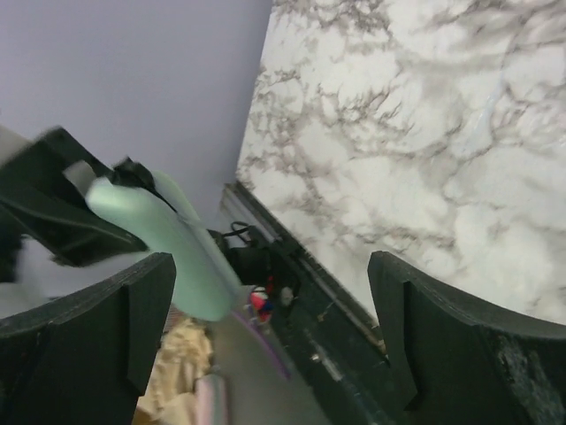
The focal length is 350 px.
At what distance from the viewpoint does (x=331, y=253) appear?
1.460ft

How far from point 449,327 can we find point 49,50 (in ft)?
2.397

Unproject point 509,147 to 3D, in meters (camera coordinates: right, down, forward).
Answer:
(0.169, -0.050, 0.259)

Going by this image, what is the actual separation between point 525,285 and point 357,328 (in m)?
0.191

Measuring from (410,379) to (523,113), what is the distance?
23.7 centimetres

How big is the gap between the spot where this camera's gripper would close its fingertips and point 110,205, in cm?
16.2

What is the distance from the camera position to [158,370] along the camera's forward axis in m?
0.850

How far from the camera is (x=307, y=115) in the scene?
518 millimetres

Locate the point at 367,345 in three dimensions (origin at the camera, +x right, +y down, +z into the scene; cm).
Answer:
(9.0, 14.4, 37.9)

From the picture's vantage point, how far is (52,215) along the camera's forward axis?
27.0 cm

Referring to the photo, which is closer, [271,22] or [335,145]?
[335,145]

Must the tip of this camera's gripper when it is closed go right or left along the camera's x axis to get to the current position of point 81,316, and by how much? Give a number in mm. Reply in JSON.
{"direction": "left", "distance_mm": 42}

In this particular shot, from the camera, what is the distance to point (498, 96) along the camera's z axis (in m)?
0.270

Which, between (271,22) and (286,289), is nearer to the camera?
(286,289)

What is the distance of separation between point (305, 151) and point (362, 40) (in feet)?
0.545

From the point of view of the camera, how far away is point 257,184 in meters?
0.658

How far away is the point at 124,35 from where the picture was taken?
61.5 centimetres

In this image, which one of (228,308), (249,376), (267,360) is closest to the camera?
(228,308)

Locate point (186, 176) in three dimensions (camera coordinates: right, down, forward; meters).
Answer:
(-0.219, -0.083, 0.765)

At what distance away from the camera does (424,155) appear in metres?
0.328

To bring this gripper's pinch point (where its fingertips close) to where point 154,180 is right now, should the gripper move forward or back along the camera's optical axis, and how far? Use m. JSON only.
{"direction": "forward", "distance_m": 0.108}

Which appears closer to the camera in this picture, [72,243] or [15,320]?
[15,320]

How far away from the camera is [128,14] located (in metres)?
0.605

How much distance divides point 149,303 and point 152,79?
64.6 cm

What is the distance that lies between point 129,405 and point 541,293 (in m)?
0.258

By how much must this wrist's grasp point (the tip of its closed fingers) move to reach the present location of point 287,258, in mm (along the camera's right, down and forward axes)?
(10, 47, 386)

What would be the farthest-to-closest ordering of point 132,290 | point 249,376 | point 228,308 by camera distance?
point 249,376
point 228,308
point 132,290
